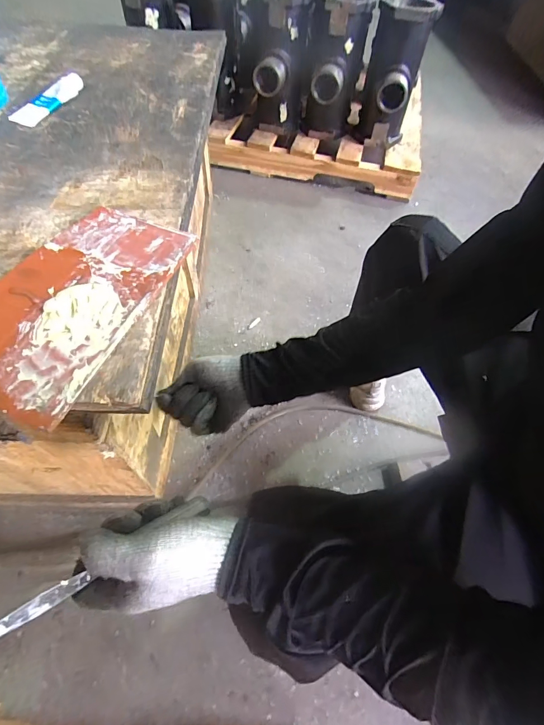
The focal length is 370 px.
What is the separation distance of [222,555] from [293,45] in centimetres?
140.7

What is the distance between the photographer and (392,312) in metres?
0.430

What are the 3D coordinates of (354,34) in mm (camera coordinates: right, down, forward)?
(246, -971, 1036)

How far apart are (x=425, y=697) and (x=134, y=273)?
46.6cm

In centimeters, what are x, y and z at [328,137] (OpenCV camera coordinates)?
(20.8, -82.8, 130.9)

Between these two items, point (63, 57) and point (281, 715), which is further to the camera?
point (63, 57)

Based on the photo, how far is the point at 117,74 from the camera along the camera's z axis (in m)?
0.752

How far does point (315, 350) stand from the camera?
1.496 ft

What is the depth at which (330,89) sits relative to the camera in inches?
45.51

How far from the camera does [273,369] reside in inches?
18.04

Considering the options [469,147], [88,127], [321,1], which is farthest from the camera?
[469,147]

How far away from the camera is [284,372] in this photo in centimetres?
46.1

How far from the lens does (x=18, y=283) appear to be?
0.432 meters

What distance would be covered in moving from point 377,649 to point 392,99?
4.433 feet

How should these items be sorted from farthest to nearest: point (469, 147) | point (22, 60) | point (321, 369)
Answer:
1. point (469, 147)
2. point (22, 60)
3. point (321, 369)

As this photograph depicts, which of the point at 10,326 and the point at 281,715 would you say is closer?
the point at 10,326

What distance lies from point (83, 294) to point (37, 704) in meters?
0.658

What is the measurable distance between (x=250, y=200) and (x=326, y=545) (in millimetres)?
1285

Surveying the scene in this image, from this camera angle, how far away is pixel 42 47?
2.703 feet

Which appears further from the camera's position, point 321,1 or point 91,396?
point 321,1

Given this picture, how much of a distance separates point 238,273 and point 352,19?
804 mm

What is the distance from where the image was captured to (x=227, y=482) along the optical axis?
32.12 inches

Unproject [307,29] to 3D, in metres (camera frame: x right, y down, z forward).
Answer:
(0.110, -1.023, 1.073)
